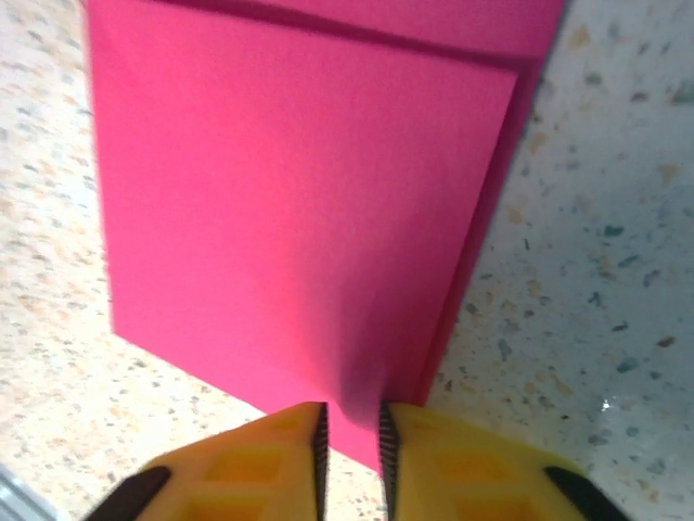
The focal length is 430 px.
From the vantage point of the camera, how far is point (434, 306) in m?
0.081

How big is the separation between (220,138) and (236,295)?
37mm

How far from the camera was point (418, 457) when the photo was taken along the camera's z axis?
0.065 metres

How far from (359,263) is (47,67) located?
0.301ft

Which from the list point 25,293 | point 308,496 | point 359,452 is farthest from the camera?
point 25,293

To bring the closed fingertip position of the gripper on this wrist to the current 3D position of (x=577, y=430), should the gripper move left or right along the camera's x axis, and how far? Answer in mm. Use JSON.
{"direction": "right", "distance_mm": 41}

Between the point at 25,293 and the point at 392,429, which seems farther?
the point at 25,293

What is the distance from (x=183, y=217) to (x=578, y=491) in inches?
3.67

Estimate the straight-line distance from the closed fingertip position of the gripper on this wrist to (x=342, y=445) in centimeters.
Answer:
1.7

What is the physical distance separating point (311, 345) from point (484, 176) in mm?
54

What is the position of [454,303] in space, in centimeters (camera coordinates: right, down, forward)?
(2.0, 0.7, 7.9)

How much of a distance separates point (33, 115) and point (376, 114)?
0.320 feet

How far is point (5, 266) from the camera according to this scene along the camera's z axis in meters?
0.145

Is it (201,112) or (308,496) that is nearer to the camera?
(308,496)

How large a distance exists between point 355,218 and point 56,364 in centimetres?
13.8

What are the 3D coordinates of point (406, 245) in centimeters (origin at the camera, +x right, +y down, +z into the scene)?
(1.1, -0.4, 7.9)

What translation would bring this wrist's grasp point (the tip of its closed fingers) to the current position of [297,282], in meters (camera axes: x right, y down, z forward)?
(-0.013, -0.031, 0.000)

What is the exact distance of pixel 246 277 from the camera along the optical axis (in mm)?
99

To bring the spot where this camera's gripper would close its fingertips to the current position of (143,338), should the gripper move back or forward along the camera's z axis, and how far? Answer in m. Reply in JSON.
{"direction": "forward", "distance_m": 0.033}

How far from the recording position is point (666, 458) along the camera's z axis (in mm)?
73

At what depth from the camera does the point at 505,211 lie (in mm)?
70

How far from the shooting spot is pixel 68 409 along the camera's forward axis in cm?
16.3

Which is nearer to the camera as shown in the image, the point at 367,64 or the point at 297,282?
the point at 367,64

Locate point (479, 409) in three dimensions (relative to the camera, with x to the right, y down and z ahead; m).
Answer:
(0.027, 0.029, 0.086)

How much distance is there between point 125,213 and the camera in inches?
4.32

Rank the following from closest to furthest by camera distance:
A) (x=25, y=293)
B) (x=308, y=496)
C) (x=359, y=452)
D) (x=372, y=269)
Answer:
1. (x=308, y=496)
2. (x=372, y=269)
3. (x=359, y=452)
4. (x=25, y=293)

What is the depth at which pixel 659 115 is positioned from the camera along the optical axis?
5.7 cm
